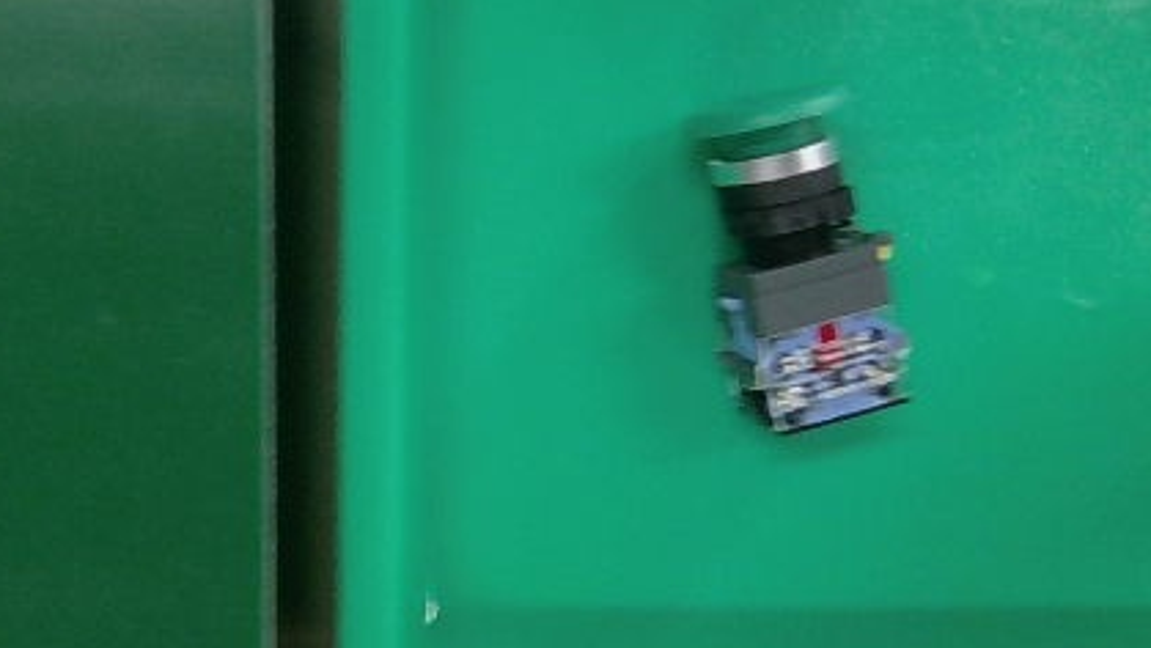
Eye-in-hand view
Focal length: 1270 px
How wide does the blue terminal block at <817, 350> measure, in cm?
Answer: ~3.9 centimeters
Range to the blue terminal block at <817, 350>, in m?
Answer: ~0.293 meters
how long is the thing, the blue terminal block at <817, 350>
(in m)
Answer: ~0.070 meters
